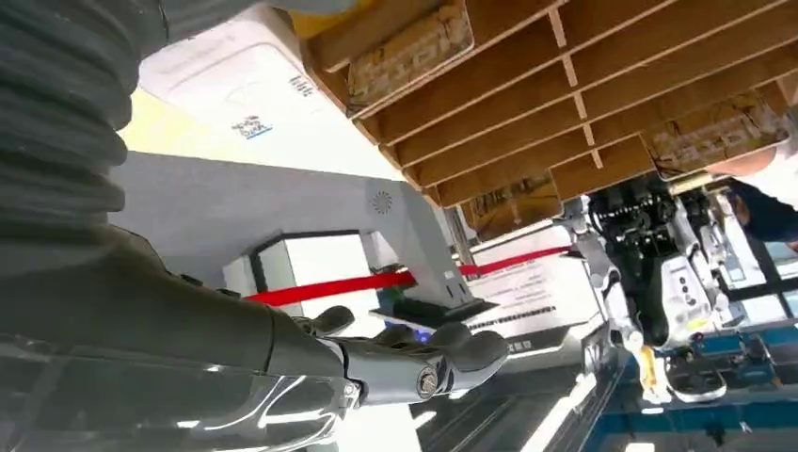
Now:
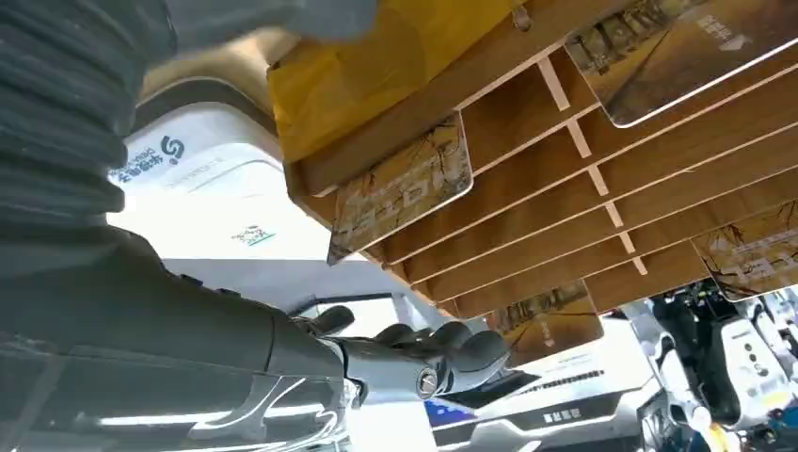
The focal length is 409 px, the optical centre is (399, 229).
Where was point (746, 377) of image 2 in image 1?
[677, 305]
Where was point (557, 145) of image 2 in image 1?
[539, 32]
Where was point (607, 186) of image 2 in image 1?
[577, 77]
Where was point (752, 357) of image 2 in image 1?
[684, 289]
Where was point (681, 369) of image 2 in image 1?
[623, 299]
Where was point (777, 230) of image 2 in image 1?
[707, 123]
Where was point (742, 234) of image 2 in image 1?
[680, 128]
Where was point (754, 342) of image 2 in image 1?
[688, 276]
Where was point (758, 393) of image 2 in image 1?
[684, 319]
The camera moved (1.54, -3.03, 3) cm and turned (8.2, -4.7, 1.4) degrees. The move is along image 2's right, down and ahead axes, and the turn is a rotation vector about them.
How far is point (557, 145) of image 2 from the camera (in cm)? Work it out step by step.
In image 1: (539, 32)
Lens distortion: small
Corrected for the turn = (539, 32) rotated by (-8.2, 4.7, -1.4) degrees = (564, 92)
Disparity in y = 92 − 145 = -53 px
Pixels from centre = 92 − 229 = -137 px
Depth = (focal length × move down − pixels from centre × move ahead) ÷ disparity = (409 × (-3.03) − (-137) × 3) ÷ (-53) = (-1239.27 − (-411)) ÷ (-53) = -828.27 ÷ (-53) = 15.6 cm
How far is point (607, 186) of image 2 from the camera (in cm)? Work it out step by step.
In image 1: (577, 77)
Lens distortion: small
Corrected for the turn = (577, 77) rotated by (-8.2, 4.7, -1.4) degrees = (607, 132)
Disparity in y = 132 − 186 = -54 px
Pixels from centre = 132 − 229 = -97 px
Depth = (focal length × move down − pixels from centre × move ahead) ÷ disparity = (409 × (-3.03) − (-97) × 3) ÷ (-54) = (-1239.27 − (-291)) ÷ (-54) = -948.27 ÷ (-54) = 17.6 cm
